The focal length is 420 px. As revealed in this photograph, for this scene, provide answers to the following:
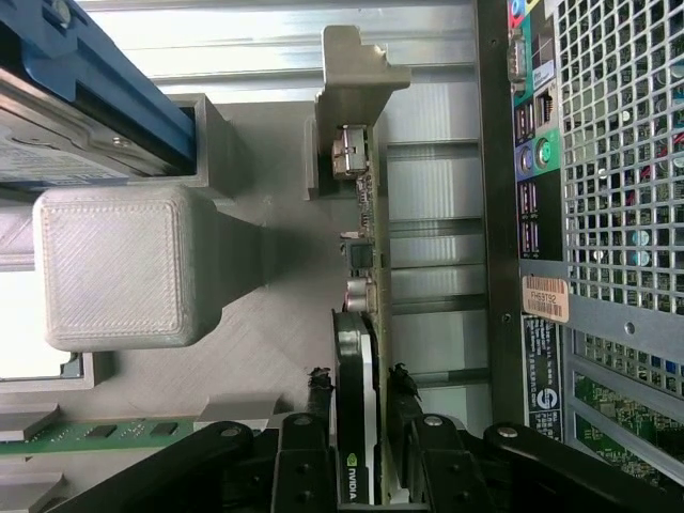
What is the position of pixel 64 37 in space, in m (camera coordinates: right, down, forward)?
(-0.057, -0.046, 0.086)

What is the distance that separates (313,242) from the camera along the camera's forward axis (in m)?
0.210

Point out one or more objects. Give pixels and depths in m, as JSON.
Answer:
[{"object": "black cooler", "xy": [352, 363], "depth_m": 0.137}]

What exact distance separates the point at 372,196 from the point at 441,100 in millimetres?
112

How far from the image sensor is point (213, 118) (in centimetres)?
17.8

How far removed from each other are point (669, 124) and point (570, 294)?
71mm

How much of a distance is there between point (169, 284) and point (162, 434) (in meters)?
0.155

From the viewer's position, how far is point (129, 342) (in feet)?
0.230

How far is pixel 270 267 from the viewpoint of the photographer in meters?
0.210

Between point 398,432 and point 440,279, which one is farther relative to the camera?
point 440,279

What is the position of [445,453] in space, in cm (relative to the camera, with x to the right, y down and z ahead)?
(2.2, 4.0, 8.7)

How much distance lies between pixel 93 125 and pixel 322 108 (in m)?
0.060

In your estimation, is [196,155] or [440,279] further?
[440,279]

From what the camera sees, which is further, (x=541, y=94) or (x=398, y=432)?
(x=541, y=94)

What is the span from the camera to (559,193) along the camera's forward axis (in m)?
0.167

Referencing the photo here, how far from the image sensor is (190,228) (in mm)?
71

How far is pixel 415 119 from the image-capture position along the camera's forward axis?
215 millimetres

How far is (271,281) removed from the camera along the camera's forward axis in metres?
0.210
